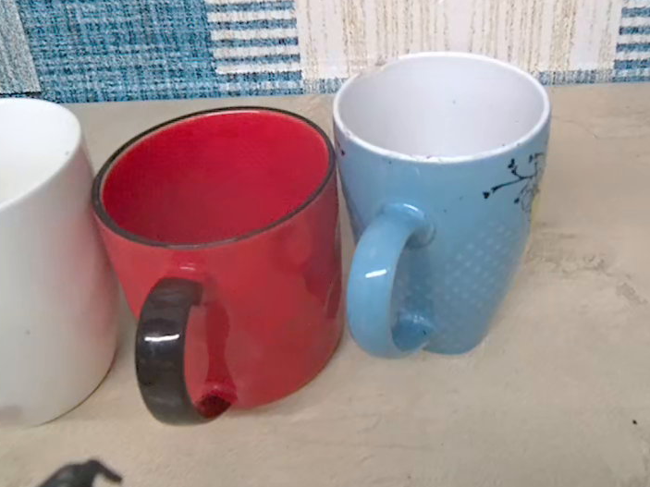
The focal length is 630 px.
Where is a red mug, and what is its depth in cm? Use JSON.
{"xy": [230, 261], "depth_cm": 20.2}
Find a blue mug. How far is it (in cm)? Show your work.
Pixel: (450, 201)
Opposite edges: (345, 208), (535, 199)
Apparent size = sqrt((535 - 345)**2 + (208 - 199)**2) = 190 px
True size ~ 6.8 cm
Distance from the camera = focal length * true size / apparent size = 630 * 6.8 / 190 = 22.5 cm
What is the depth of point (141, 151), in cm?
25.1
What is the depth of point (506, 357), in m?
0.27
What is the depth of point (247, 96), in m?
0.50
